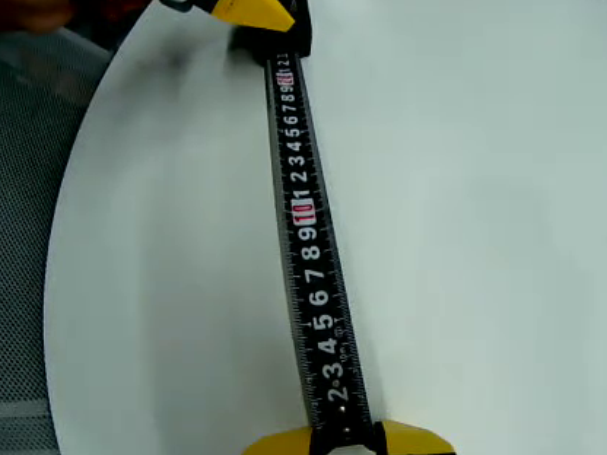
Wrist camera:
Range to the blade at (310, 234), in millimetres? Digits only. 128
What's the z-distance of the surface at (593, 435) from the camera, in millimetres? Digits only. 77
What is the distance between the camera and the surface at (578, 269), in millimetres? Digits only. 114
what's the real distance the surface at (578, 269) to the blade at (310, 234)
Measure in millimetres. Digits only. 143
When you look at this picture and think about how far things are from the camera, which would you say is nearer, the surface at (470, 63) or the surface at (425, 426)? surface at (425, 426)
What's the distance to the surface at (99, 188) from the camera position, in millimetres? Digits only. 191
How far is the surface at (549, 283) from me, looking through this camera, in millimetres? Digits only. 115
